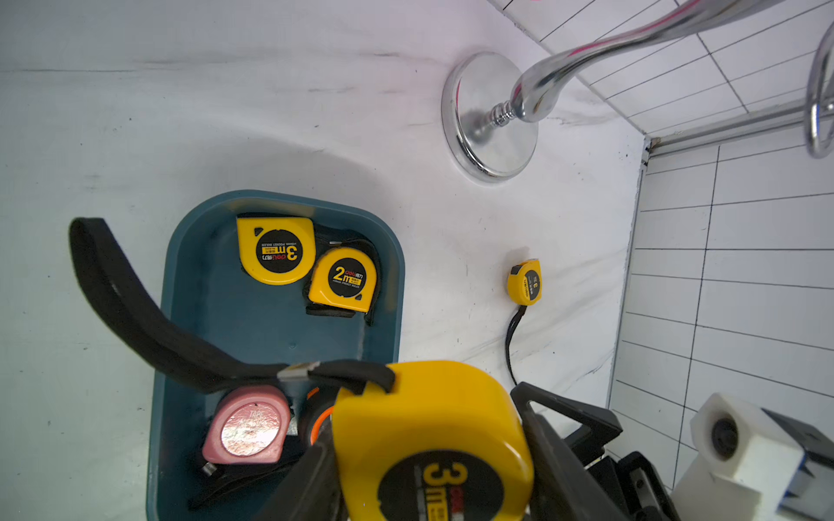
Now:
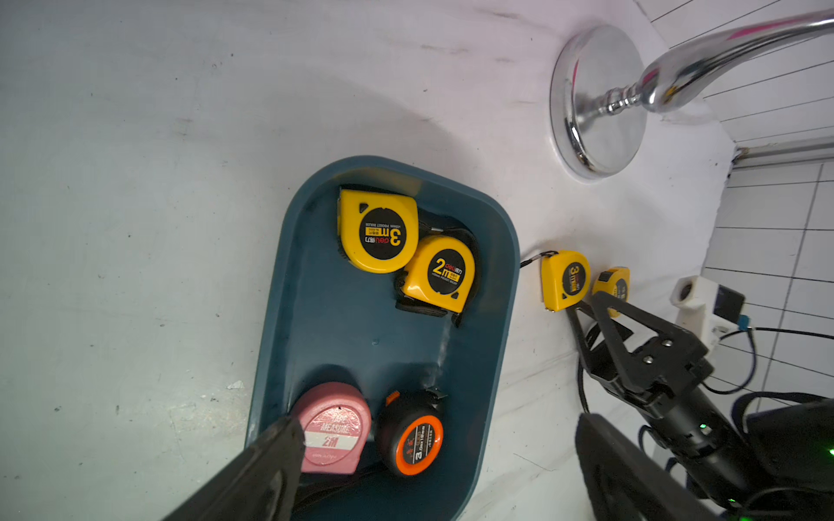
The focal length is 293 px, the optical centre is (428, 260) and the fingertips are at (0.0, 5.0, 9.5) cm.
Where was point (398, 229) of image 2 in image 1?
[294, 246]
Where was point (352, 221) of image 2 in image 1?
[248, 243]
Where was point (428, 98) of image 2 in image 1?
[320, 132]
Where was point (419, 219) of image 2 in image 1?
[316, 235]
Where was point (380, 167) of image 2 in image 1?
[255, 198]
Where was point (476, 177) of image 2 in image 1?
[378, 193]
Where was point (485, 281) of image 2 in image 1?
[384, 282]
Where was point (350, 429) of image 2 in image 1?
[269, 422]
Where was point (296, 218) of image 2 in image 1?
[179, 246]
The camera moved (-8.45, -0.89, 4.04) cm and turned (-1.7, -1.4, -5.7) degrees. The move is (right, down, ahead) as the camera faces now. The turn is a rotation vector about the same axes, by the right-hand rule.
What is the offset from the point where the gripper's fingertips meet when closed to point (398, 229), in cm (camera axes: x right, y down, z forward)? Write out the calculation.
Same point in image 1: (294, 246)
Lens distortion: small
Without the rotation = (294, 246) rotated by (1.7, 1.4, 5.7) degrees = (305, 225)
Parallax in x = 305 - 398 = -93 px
Pixels from centre = 305 - 428 = -123 px
Depth = (focal length * move right - pixels from centre * move ahead) / parallax = (293 * (-8.45) - (-123) * 4.04) / (-93) = (-2475.85 - (-496.92)) / (-93) = -1978.93 / (-93) = 21.3 cm
Right of the camera ~ -2.2 cm
Down from the camera ~ -2.1 cm
From the fingertips = (right, down, depth) - fingertips = (-2.2, -2.1, 21.3) - (0.0, 5.0, 9.5) = (-2.2, -7.1, 11.8) cm
Would closing now pinch that exact spot? no
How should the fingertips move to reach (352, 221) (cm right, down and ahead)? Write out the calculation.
Same point in image 1: (248, 243)
Lens distortion: small
Without the rotation = (248, 243) rotated by (1.7, 1.4, 5.7) degrees = (260, 217)
Parallax in x = 260 - 352 = -92 px
Pixels from centre = 260 - 428 = -168 px
Depth = (focal length * move right - pixels from centre * move ahead) / parallax = (293 * (-8.45) - (-168) * 4.04) / (-92) = (-2475.85 - (-678.72)) / (-92) = -1797.13 / (-92) = 19.5 cm
Right of the camera = (x - centre x) * depth / focal length = (352 - 428) * 19.5 / 293 = -5.1 cm
Down from the camera = (y - centre y) * depth / focal length = (221 - 260) * 19.5 / 293 = -2.6 cm
From the fingertips = (right, down, depth) - fingertips = (-5.1, -2.6, 19.5) - (0.0, 5.0, 9.5) = (-5.1, -7.6, 10.0) cm
Would closing now pinch that exact spot? no
